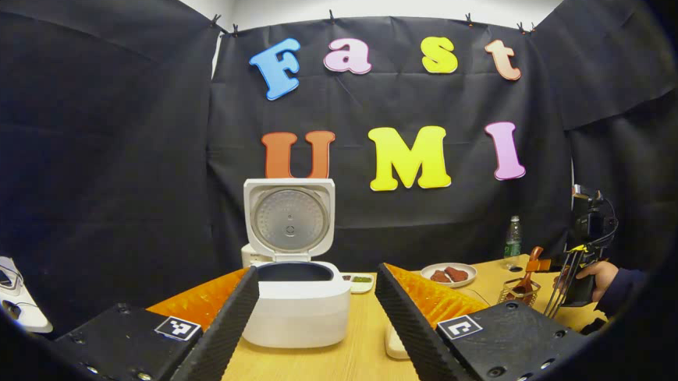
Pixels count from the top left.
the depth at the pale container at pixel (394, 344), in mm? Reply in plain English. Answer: The pale container at pixel (394, 344) sits 353 mm from the camera.
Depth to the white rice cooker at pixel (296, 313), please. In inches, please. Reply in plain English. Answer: In camera coordinates, the white rice cooker at pixel (296, 313) has a depth of 13.8 in.
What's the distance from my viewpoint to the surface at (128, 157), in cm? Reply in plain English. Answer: Along the camera's viewing axis, the surface at (128, 157) is 60.9 cm out.
